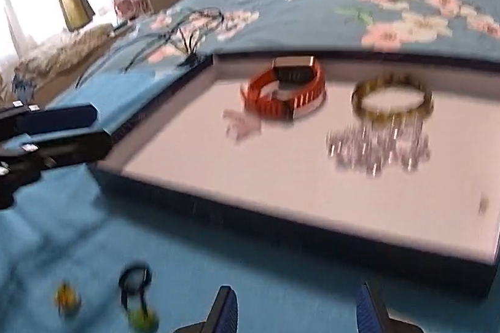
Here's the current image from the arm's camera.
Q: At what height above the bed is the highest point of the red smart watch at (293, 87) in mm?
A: 23
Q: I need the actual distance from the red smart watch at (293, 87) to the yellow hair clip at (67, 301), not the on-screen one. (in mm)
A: 251
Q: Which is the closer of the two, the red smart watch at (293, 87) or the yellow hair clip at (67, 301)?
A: yellow hair clip
